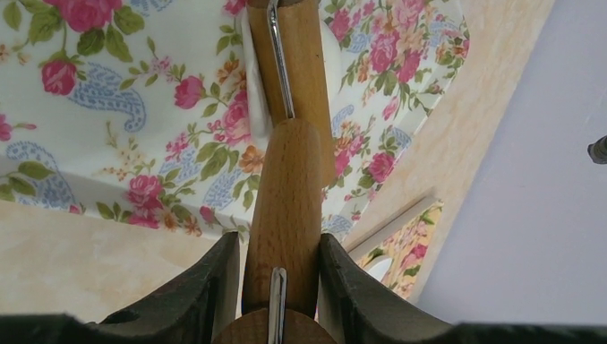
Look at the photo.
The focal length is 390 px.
farther from camera (point (189, 309) vs point (515, 30))	point (515, 30)
estimated 3D distance, point (122, 54) to point (515, 30)	40.6 centimeters
measured depth of point (440, 68)	33.2 centimeters
